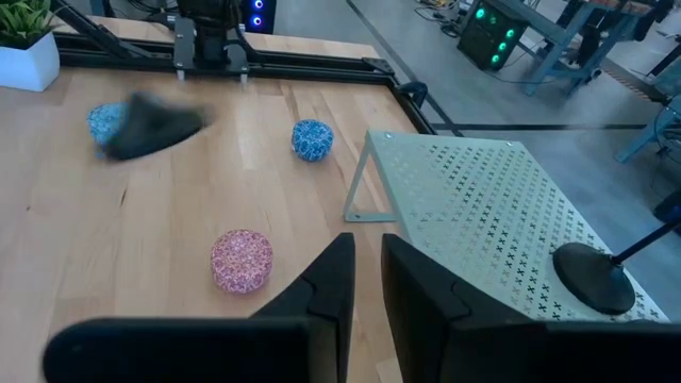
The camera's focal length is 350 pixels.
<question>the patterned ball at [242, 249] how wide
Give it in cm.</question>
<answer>The patterned ball at [242, 249]: about 5.9 cm.</answer>
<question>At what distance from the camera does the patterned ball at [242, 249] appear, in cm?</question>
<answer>Roughly 35.3 cm.</answer>
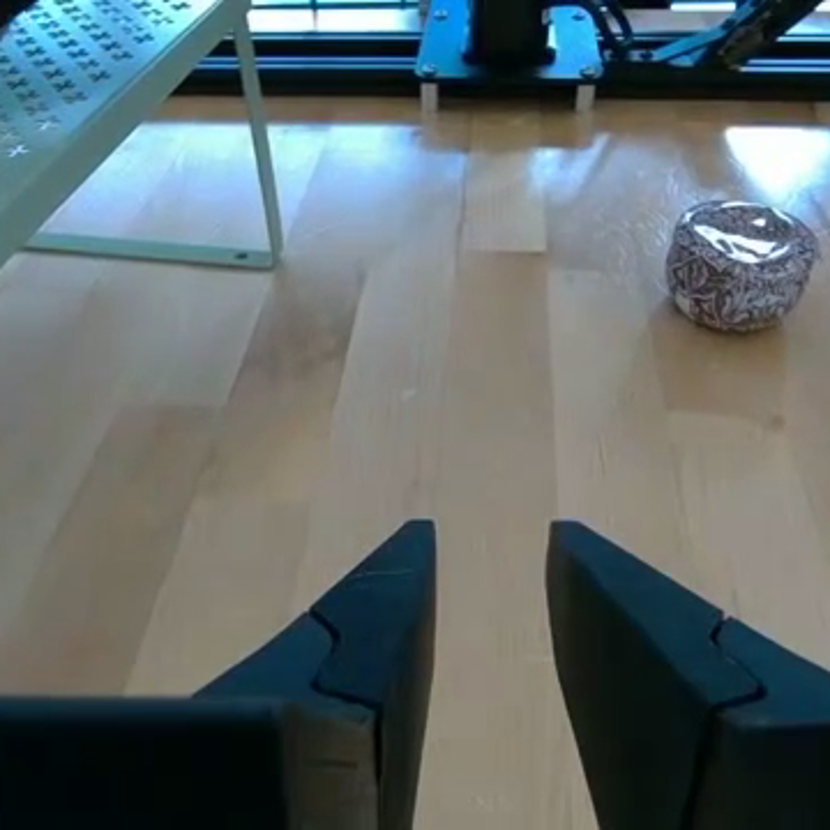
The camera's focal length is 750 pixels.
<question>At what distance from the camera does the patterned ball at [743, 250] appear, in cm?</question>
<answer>Roughly 32.1 cm.</answer>
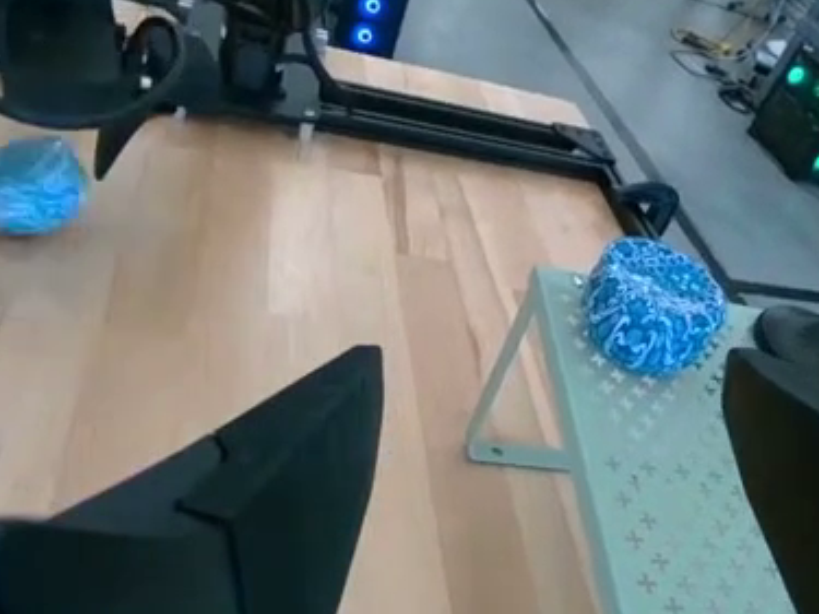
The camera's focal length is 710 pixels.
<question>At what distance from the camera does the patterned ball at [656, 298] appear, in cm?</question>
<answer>Roughly 30.2 cm.</answer>
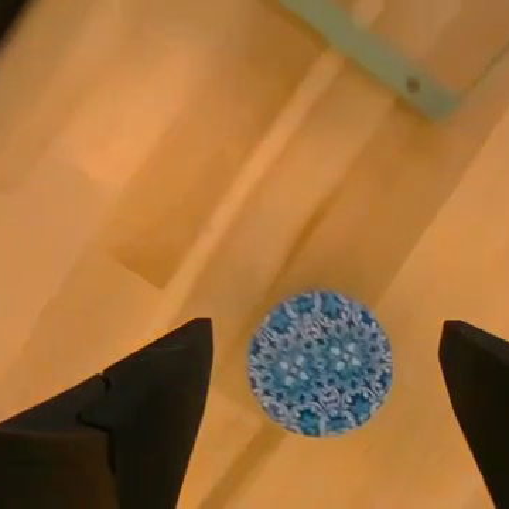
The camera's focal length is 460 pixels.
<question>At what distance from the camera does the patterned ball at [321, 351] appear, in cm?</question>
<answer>Roughly 19.6 cm.</answer>
